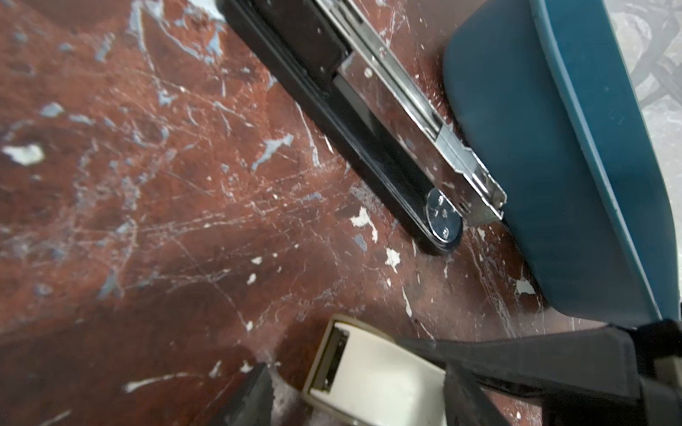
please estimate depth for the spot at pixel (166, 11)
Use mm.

Around 103 millimeters.

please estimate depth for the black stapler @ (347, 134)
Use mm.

Around 128 millimeters.

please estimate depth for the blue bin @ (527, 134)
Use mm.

Around 156 millimeters.

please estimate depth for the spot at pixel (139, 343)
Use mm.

Around 85 millimeters.

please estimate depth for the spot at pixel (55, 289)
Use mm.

Around 78 millimeters.

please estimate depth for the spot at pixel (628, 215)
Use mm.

Around 259 millimeters.

